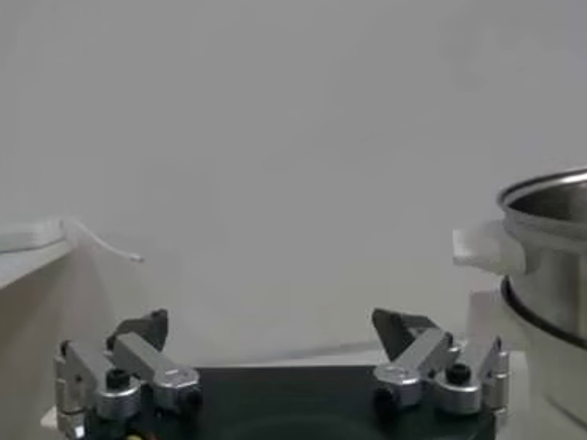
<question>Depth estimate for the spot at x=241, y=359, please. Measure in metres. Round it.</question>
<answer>0.71 m</answer>
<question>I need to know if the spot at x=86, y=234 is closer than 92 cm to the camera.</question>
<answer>Yes</answer>
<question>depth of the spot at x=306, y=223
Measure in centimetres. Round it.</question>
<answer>68 cm</answer>
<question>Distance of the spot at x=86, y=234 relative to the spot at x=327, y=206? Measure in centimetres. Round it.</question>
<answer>33 cm</answer>
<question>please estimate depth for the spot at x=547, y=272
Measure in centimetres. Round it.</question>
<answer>33 cm</answer>
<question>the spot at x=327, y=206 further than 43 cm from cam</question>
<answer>Yes</answer>
